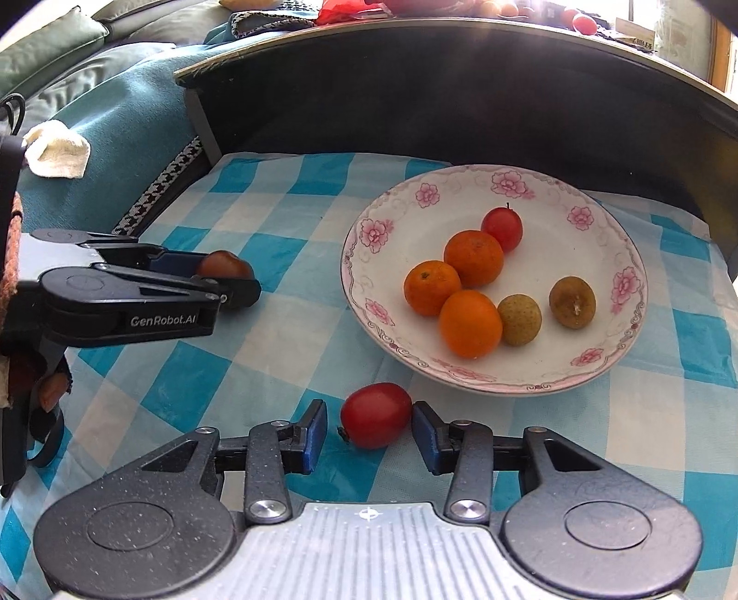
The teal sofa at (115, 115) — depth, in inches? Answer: About 9.6 inches
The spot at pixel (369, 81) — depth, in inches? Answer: About 9.3 inches
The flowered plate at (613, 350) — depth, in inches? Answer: About 5.2 inches
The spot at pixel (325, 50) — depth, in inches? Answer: About 8.6 inches
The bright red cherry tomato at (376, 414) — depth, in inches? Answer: About 5.3 inches
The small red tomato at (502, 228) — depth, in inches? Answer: About 7.6 inches
